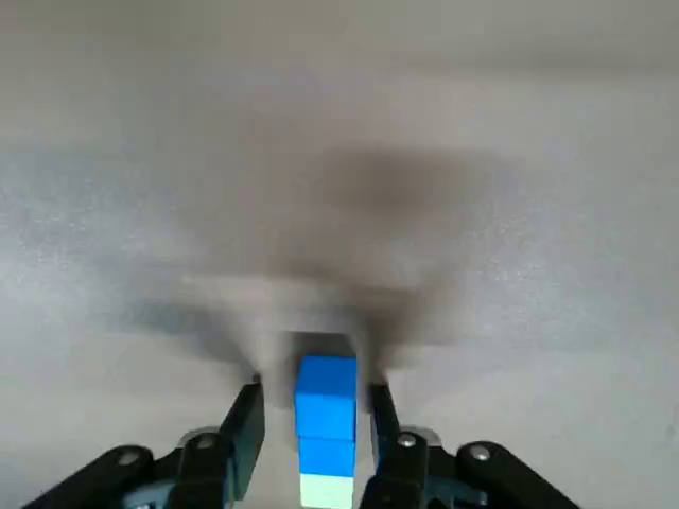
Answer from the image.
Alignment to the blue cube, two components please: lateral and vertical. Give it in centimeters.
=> 0.4 cm right and 1.5 cm up
